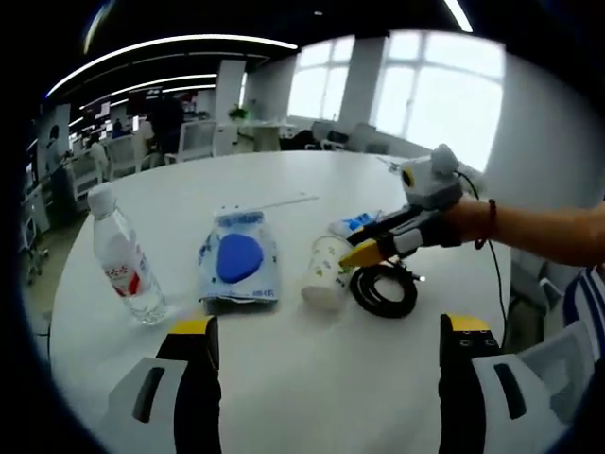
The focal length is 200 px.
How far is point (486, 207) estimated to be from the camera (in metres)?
0.197

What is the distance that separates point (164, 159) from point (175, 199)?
1874 mm

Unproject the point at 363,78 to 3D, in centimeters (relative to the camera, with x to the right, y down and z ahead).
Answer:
(62.0, -236.1, 233.9)

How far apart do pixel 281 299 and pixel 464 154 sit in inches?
99.06

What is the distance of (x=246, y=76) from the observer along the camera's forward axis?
15.127ft

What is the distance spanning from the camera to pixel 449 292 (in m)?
0.311

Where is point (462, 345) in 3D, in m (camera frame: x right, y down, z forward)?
(0.063, 0.050, 0.063)

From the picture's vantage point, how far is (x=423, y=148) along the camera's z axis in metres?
2.133

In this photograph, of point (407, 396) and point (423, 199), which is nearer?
point (407, 396)

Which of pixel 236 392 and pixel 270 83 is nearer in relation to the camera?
pixel 236 392

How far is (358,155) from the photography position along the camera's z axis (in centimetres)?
129.7

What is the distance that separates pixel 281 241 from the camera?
36.7 cm

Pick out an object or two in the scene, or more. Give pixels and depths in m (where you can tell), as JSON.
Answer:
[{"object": "coiled black cable", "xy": [383, 288]}, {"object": "cup", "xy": [326, 272], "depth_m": 0.238}]

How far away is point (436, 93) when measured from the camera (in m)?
1.755

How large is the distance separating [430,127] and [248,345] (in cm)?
272.9

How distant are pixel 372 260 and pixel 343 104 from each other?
10.891 ft

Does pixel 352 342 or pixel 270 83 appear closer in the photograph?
pixel 352 342

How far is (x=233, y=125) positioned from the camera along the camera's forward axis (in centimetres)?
258.2
